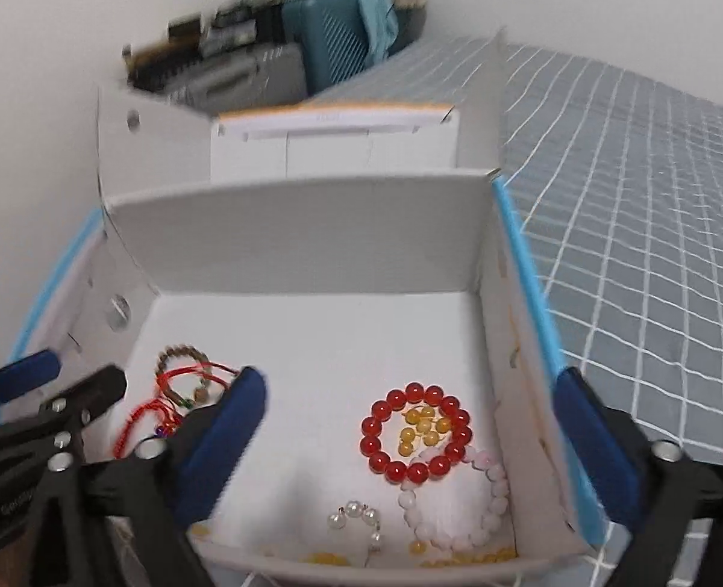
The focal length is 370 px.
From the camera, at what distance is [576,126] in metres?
0.571

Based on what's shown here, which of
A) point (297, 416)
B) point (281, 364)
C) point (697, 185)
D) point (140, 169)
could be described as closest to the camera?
point (297, 416)

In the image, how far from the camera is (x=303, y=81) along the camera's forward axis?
791 mm

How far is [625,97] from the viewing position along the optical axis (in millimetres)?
615

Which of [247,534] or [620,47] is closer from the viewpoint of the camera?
[247,534]

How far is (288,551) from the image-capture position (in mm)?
193

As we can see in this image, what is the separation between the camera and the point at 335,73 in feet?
2.730

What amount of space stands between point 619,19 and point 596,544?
3.752ft

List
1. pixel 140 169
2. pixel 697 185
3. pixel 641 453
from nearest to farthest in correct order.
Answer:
pixel 641 453 < pixel 140 169 < pixel 697 185

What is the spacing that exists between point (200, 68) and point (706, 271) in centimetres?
96.2

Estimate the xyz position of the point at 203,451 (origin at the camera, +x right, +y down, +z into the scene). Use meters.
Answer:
(-0.036, 0.035, 0.073)

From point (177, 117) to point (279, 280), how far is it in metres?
0.259

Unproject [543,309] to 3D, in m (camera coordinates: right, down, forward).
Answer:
(0.082, 0.008, 0.153)

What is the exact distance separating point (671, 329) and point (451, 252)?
22.2cm

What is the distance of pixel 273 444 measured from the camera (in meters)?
0.245

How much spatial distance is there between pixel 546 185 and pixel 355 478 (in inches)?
16.75

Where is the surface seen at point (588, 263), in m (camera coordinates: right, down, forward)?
(0.227, -0.028, 0.323)

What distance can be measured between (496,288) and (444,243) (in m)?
0.061

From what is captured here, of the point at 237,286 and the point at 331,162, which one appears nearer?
the point at 237,286

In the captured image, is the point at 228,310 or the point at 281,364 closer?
the point at 281,364

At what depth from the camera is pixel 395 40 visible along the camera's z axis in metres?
0.913

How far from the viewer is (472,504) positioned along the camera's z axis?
0.646ft

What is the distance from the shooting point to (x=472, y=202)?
0.245 metres
